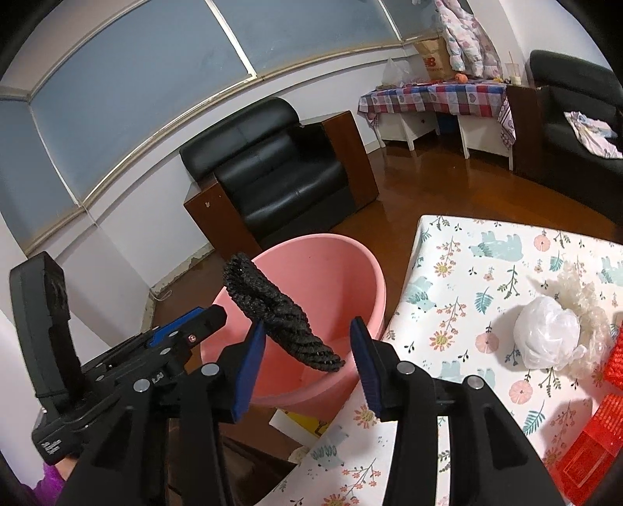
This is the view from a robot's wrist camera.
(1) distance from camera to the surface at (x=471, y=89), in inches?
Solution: ~33.1 in
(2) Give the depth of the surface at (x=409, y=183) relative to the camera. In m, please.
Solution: ~1.341 m
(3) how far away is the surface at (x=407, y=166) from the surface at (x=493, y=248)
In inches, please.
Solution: ~60.7 in
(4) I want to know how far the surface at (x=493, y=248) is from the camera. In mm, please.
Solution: ~213 mm
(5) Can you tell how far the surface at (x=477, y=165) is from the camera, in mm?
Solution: ~1173 mm
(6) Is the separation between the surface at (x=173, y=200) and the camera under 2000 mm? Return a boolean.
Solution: true
